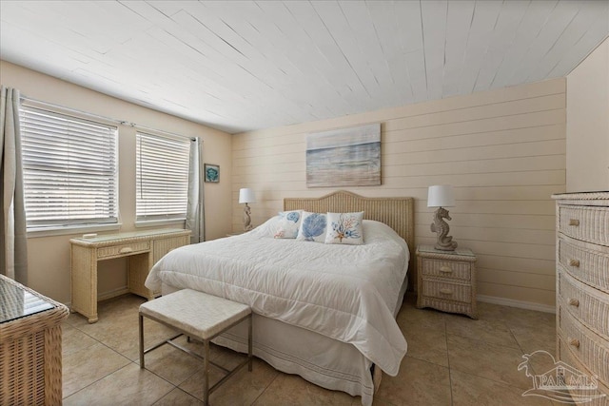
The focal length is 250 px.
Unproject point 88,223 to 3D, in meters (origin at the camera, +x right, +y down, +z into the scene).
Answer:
(-2.46, 0.24, 2.82)

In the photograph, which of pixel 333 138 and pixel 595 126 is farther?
pixel 333 138

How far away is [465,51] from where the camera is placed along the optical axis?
6.75 ft

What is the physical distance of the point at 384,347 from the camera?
138 cm

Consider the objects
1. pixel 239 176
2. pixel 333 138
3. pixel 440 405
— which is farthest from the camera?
pixel 239 176

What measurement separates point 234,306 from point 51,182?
8.04 ft

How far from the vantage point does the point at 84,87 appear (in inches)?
106

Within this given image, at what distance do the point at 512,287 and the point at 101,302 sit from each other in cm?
459

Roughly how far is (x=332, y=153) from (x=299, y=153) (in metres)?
0.58

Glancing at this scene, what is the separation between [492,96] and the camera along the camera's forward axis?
2723mm

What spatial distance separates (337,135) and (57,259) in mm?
3543

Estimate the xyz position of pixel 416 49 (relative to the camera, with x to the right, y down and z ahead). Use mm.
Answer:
(919, -1259, 2033)

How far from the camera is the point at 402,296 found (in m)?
2.78

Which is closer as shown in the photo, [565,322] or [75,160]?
[565,322]

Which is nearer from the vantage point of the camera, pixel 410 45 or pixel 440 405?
pixel 440 405

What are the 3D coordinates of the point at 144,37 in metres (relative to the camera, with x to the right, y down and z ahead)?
(-1.22, -1.26, 1.88)

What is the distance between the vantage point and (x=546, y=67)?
2.27 meters

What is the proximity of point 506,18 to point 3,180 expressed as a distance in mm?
4182

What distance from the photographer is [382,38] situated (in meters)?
1.89

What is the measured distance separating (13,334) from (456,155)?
11.6 ft

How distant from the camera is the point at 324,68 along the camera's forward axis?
232cm

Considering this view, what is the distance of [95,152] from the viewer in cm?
285

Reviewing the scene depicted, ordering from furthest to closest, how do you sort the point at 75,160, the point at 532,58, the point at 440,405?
the point at 75,160
the point at 532,58
the point at 440,405
